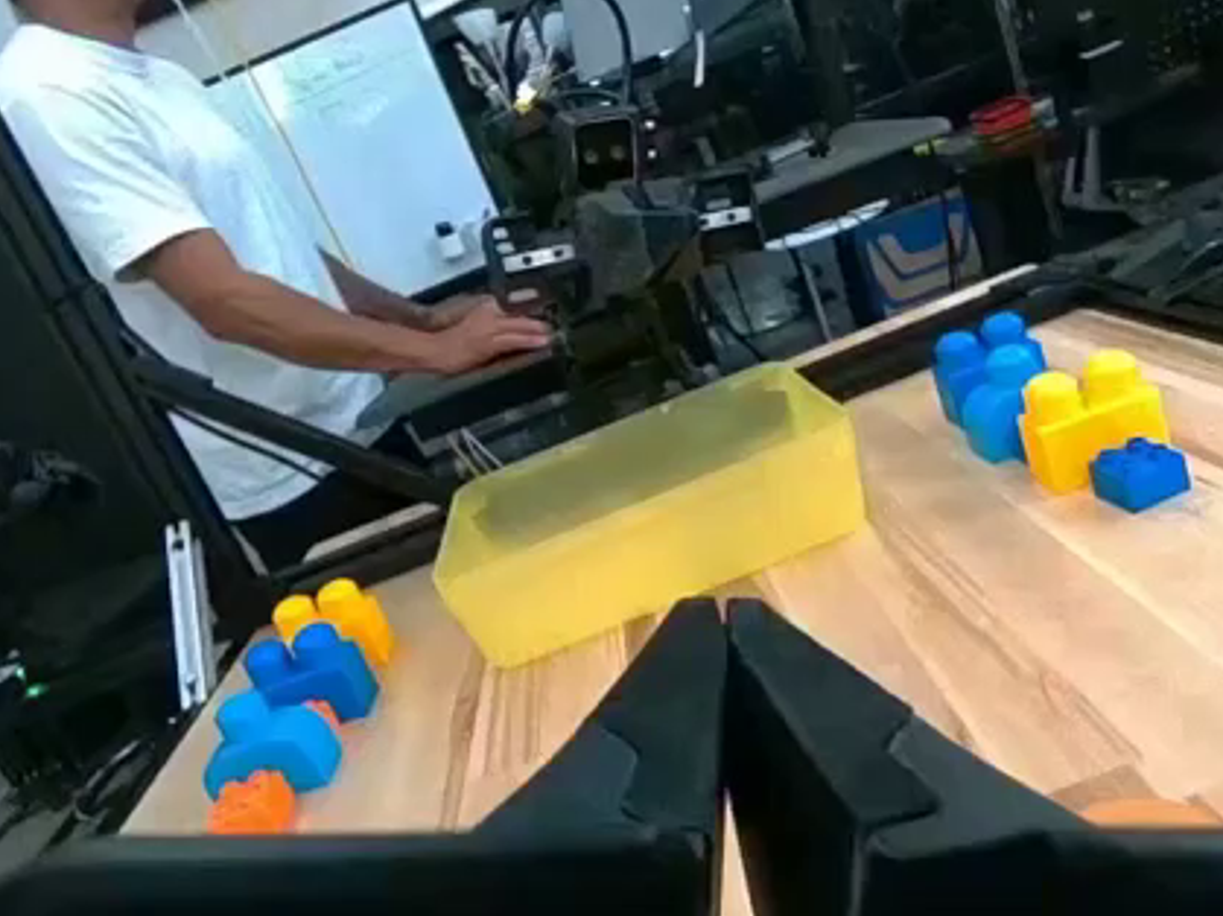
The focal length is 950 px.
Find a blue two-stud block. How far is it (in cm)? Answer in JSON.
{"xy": [993, 404], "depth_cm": 54.6}
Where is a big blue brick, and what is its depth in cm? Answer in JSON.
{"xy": [1142, 474], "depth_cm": 45.2}
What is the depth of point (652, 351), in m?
0.74
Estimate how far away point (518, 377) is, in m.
1.21
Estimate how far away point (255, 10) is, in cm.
262.5
